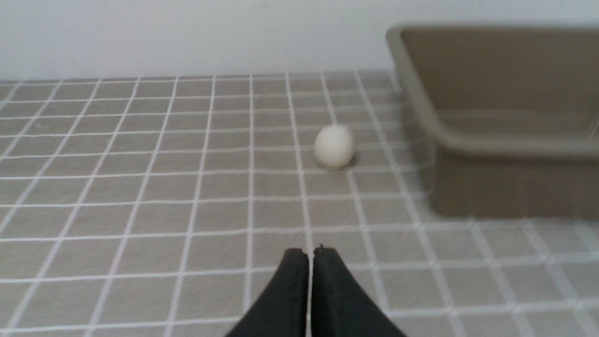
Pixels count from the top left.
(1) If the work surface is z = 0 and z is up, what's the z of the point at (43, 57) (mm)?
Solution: 24 mm
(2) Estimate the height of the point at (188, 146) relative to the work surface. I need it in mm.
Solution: 0 mm
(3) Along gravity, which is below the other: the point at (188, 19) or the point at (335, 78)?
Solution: The point at (335, 78)
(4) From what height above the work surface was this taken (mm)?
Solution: 249 mm
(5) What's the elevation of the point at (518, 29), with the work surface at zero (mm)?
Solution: 107 mm
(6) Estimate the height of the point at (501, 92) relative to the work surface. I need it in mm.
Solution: 39 mm
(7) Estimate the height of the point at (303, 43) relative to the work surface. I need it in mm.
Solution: 46 mm
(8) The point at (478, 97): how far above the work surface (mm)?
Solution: 32 mm
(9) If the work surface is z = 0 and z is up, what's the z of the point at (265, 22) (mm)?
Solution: 72 mm
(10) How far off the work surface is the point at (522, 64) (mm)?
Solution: 71 mm
